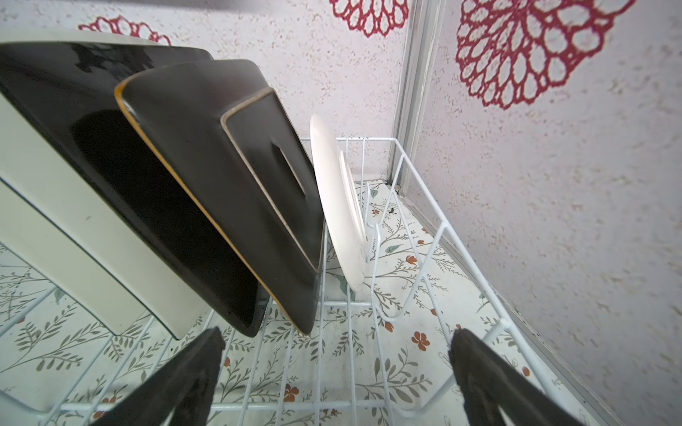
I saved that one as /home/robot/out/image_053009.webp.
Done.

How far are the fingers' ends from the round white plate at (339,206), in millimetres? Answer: about 106 millimetres
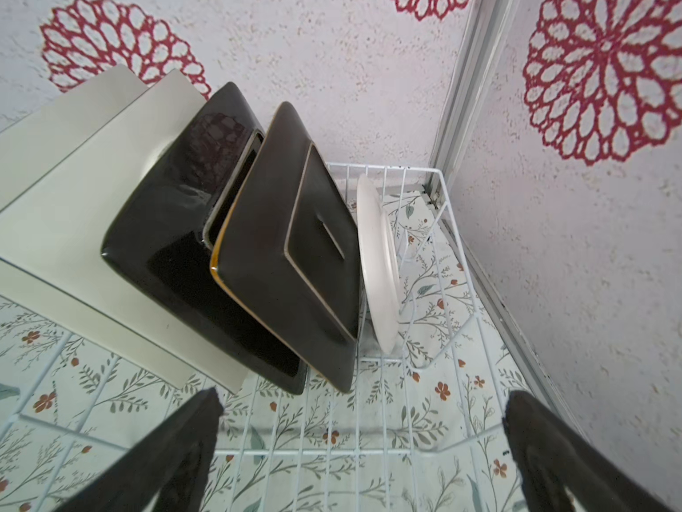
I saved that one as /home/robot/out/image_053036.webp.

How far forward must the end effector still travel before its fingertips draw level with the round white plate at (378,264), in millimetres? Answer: about 153 millimetres
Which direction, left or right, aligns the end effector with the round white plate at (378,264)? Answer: right
